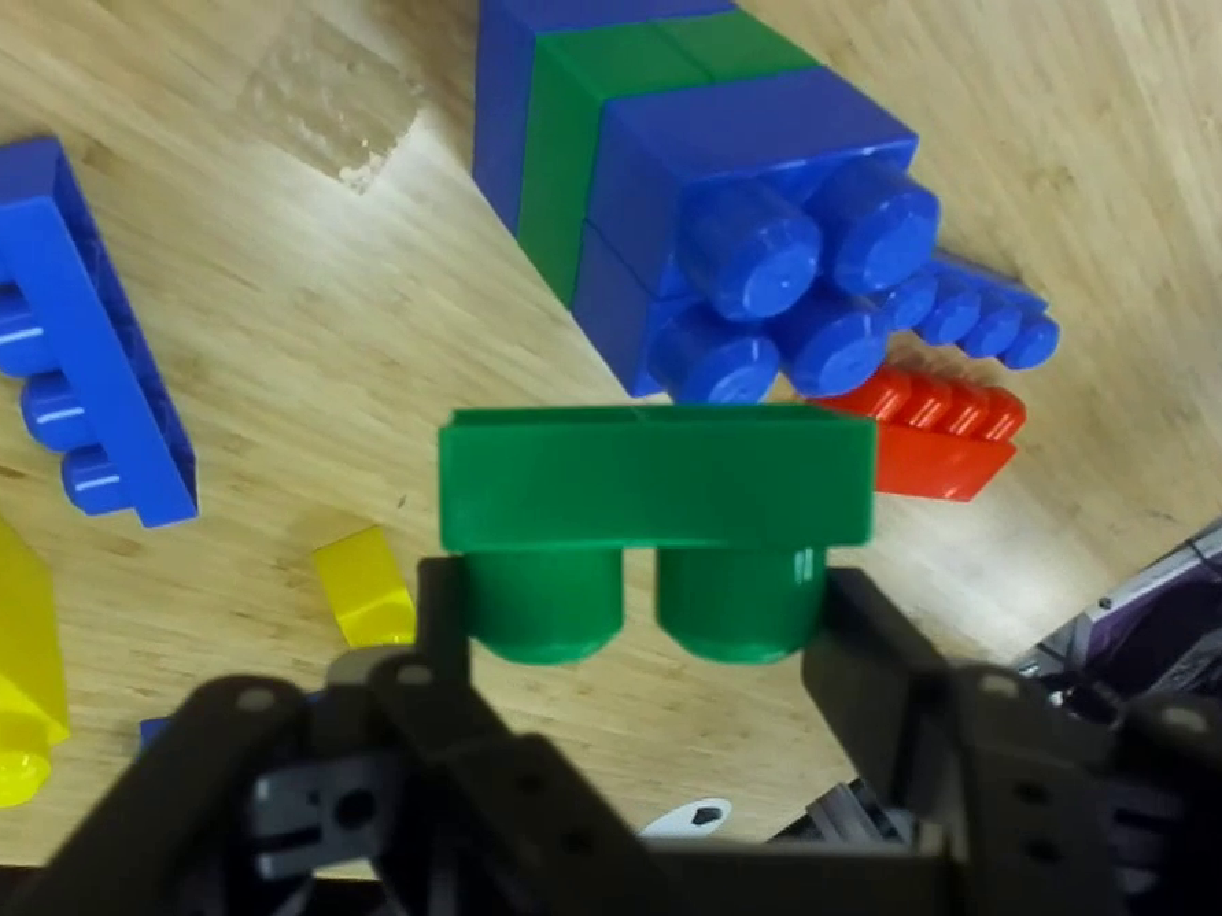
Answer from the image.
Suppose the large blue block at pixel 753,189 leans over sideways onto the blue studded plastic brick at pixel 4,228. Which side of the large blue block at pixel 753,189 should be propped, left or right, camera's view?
Left.

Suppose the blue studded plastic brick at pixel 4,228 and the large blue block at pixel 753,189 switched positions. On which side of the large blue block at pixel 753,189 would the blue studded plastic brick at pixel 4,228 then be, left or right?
Right.

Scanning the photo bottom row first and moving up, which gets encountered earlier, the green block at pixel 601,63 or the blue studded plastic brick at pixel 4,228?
The blue studded plastic brick.

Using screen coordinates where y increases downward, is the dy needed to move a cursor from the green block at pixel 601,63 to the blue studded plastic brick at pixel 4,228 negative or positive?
Positive.

